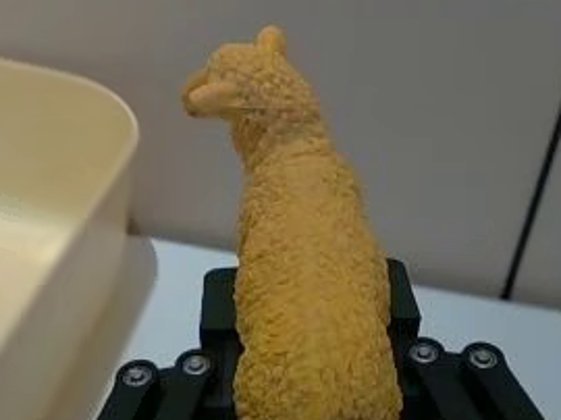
does the camera sit more than 20 cm from point (389, 90)
Write 1 for yes and 0 for no. 1
Please report the distance between the lens and the yellow llama toy near (298, 265). Tell me briefly. Close to 15.1 cm.
Could you work out the distance between point (188, 21) and the yellow llama toy near (298, 265)? Tell me briefly. Somewhere around 20.0 cm.
Point (389, 90) to point (528, 339), how far? Tell me briefly. Somewhere around 12.5 cm.
